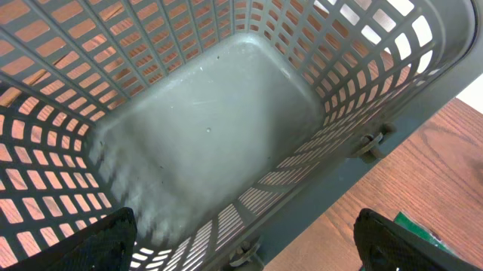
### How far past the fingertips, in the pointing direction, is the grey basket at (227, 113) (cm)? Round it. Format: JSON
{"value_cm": 31}

